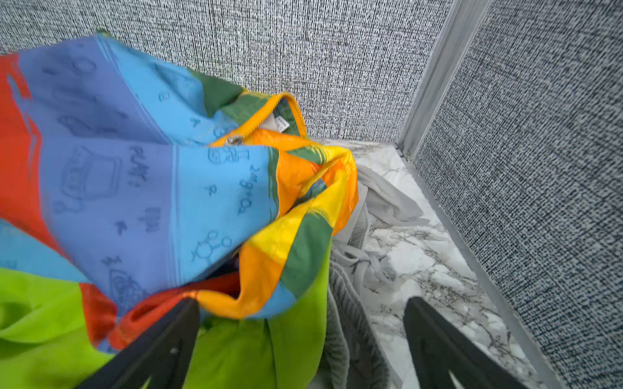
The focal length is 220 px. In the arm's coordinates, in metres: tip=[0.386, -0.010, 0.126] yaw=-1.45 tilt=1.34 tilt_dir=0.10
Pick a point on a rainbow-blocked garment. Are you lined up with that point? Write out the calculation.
Rainbow-blocked garment: at (150, 184)
Where the gripper would land if it went straight down: (291, 355)
Offset right in the image: about -0.078 m
Offset up in the image: about 0.046 m
Image right, in the arm's axes = (cos(yaw), sin(yaw)) = (cos(-1.45), sin(-1.45)) = (0.121, -0.993)
Image up, in the arm's axes = (-sin(yaw), cos(yaw)) = (0.993, 0.121)
Move = offset right * image right + offset up * image up = -0.078 * (0.121, -0.993) + 0.046 * (0.993, 0.121) = (0.036, 0.083) m
New position = tip + move = (0.386, -0.010) + (0.036, 0.083) = (0.422, 0.073) m
Distance to move = sqrt(0.036^2 + 0.083^2) = 0.090 m
Lined up (within 0.02 m)? 0.090 >= 0.02, so no
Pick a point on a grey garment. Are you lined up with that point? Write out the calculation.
Grey garment: at (390, 204)
Where the gripper would land if it went straight down: (291, 355)
Offset right in the image: about 0.132 m
Offset up in the image: about 0.172 m
Image right, in the arm's axes = (cos(yaw), sin(yaw)) = (cos(-1.45), sin(-1.45)) = (0.121, -0.993)
Image up, in the arm's axes = (-sin(yaw), cos(yaw)) = (0.993, 0.121)
Move = offset right * image right + offset up * image up = 0.132 * (0.121, -0.993) + 0.172 * (0.993, 0.121) = (0.187, -0.110) m
New position = tip + move = (0.386, -0.010) + (0.187, -0.110) = (0.573, -0.120) m
Distance to move = sqrt(0.187^2 + (-0.110)^2) = 0.217 m
Lined up (within 0.02 m)? 0.217 >= 0.02, so no
